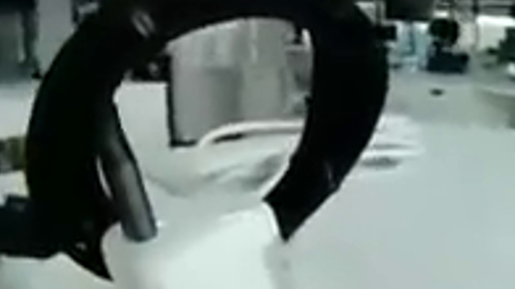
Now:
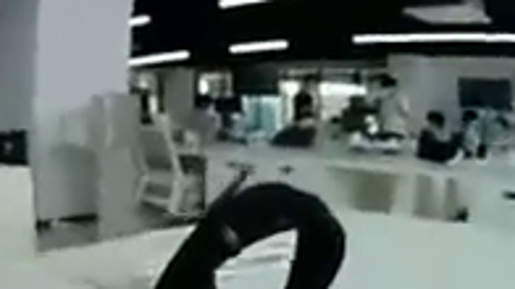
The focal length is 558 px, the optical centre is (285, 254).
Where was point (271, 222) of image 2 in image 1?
out of view
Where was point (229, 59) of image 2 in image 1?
out of view
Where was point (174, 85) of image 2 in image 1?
hidden
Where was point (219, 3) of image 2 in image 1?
out of view
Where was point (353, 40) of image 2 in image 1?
out of view
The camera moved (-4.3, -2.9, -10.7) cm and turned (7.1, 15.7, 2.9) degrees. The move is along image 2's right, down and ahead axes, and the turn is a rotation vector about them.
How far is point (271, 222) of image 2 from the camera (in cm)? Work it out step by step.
Same point in image 1: out of view, so can't triangulate
Depth by eye ≈ 22.1 cm
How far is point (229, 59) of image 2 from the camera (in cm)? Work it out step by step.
Same point in image 1: out of view, so can't triangulate
Depth by eye ≈ 524.5 cm
